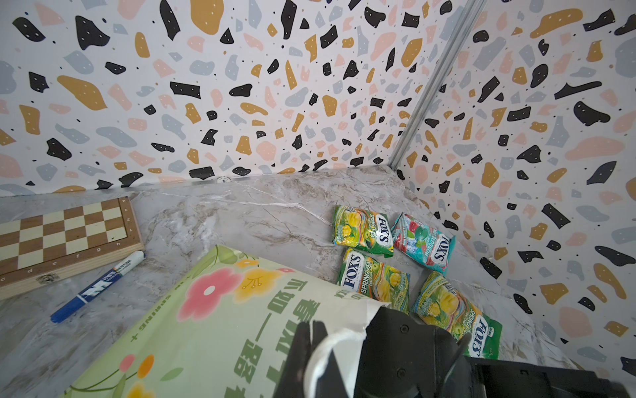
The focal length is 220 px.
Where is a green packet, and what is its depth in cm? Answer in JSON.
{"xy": [372, 278], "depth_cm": 44.5}
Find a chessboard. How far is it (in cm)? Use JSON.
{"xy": [56, 245], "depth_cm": 35.2}
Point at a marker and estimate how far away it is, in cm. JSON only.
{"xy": [111, 277], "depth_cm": 35.1}
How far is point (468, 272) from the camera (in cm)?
55.9
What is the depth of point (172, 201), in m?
0.498
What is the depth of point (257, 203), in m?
0.553
